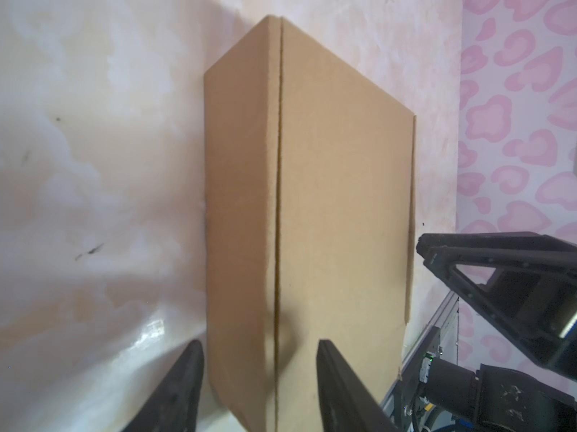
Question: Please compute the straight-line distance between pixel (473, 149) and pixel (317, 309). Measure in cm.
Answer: The distance is about 66.7 centimeters.

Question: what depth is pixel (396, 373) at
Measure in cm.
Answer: The depth is 20.8 centimeters.

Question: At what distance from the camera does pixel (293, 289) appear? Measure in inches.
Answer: Close to 4.1 inches.

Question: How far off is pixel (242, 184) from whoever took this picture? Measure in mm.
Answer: It's 101 millimeters away.

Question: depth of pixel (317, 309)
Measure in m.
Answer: Close to 0.118 meters.

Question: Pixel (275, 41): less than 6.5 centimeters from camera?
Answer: No

